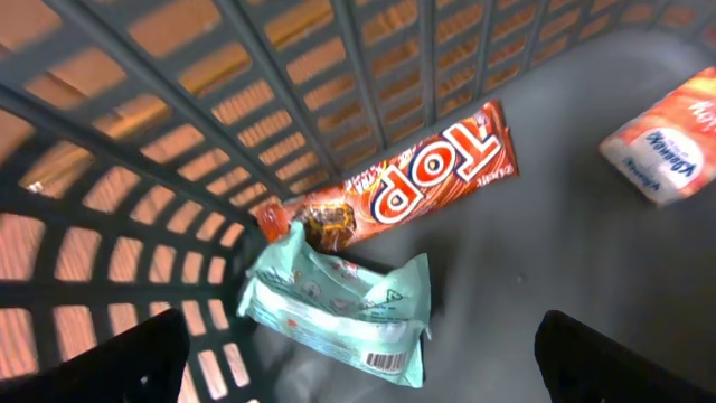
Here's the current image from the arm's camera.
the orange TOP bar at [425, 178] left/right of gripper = right
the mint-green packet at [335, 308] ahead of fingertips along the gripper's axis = 3.4 inches
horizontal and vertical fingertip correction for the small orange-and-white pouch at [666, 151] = right 7.3 inches / up 0.2 inches
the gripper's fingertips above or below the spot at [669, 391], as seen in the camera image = above
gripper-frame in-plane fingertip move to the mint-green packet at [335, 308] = left 0.6 inches / down 2.8 inches
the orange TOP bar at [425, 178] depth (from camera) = 9.1 inches
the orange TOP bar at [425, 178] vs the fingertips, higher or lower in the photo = higher
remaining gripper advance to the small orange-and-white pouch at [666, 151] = 5.5 inches
